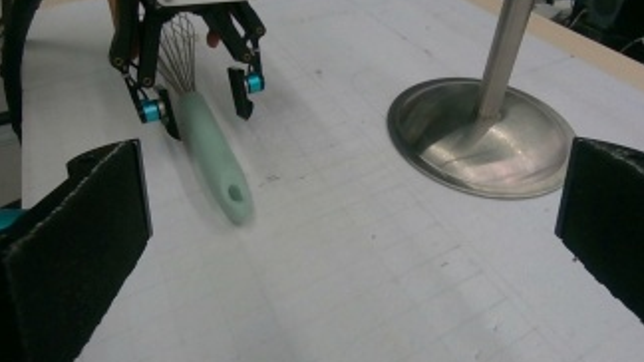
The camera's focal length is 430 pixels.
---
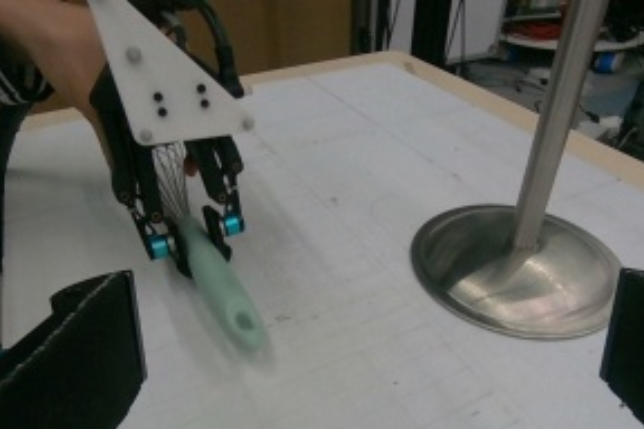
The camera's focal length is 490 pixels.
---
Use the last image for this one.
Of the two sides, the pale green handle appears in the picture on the left.
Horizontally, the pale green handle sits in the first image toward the left.
